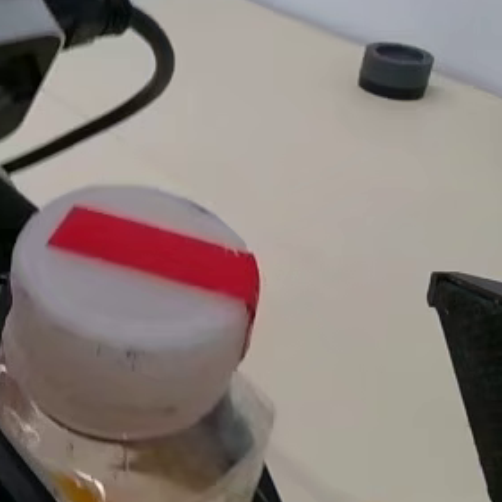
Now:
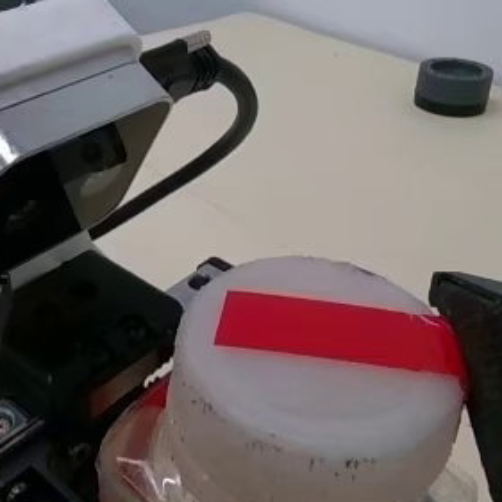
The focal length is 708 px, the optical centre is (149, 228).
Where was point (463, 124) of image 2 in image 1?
[399, 106]
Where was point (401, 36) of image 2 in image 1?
[351, 20]
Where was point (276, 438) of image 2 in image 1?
moved
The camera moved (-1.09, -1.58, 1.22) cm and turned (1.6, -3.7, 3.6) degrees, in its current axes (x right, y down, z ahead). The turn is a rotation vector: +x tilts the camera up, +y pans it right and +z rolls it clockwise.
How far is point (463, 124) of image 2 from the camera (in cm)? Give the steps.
Match in image 1: (399, 106)
Lens distortion: small
Corrected for the turn = (399, 106) rotated by (-1.6, 3.7, -3.6) degrees = (443, 106)
Disparity in x = 443 − 463 = -20 px
Pixels from centre = 443 − 149 = 294 px
Depth = (focal length × move right − pixels from centre × move ahead) ÷ disparity = (708 × (-1.09) − 294 × 1.22) ÷ (-20) = (-771.72 − 358.68) ÷ (-20) = -1130.4 ÷ (-20) = 56.5 cm
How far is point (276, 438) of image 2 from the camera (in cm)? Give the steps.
Match in image 1: it moved, so can't triangulate
Depth by eye ≈ 8.5 cm
